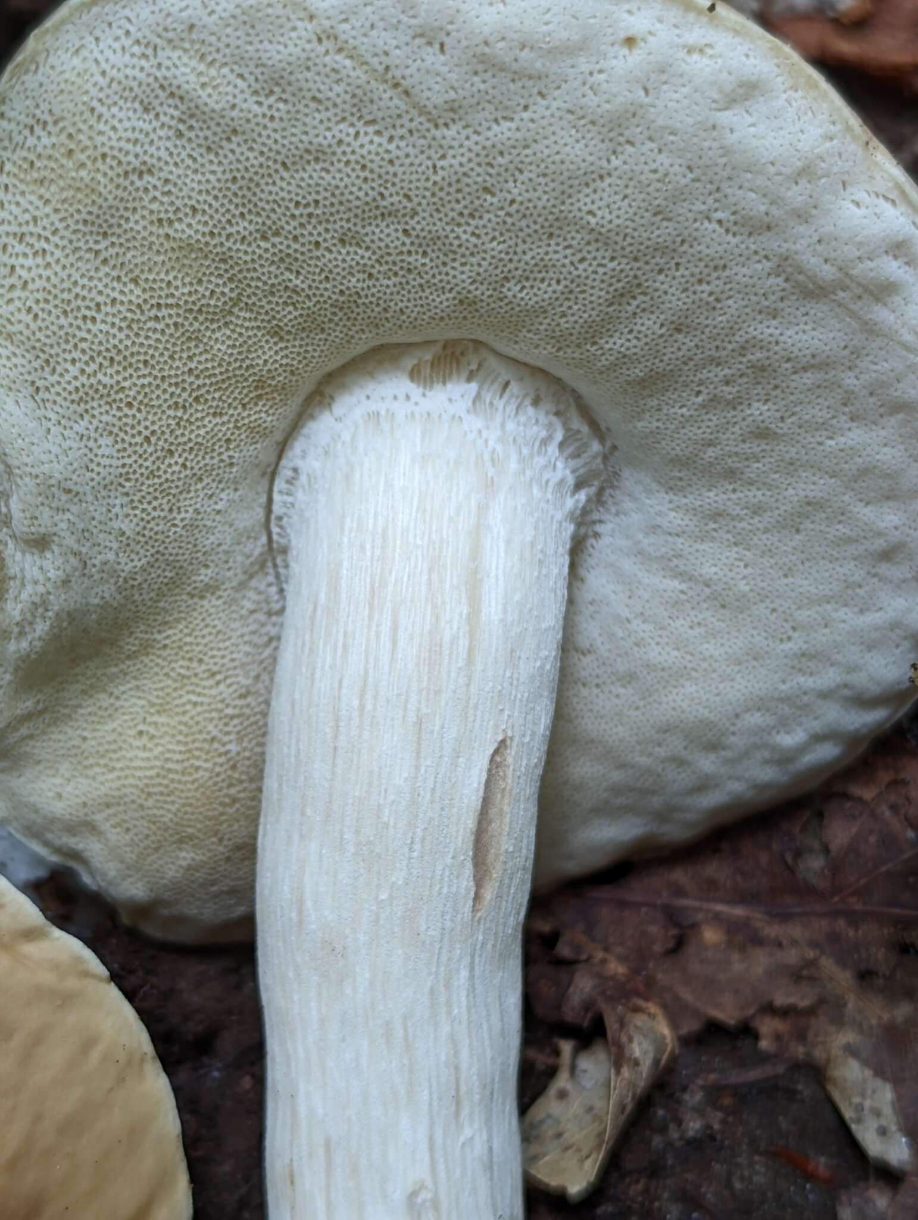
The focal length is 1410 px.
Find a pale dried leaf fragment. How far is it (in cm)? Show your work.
Pixel: (594, 1101)
Endpoints: (538, 1186), (655, 1005)
Apparent size = √((655 - 538)² + (1186 - 1005)²) = 216 px
Physical size ≈ 2.0 cm
Distance = focal length × physical size / apparent size = 1410 × 2.0 / 216 = 13.1 cm
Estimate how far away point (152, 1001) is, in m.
0.140
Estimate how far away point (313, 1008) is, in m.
0.112
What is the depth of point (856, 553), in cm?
12.1
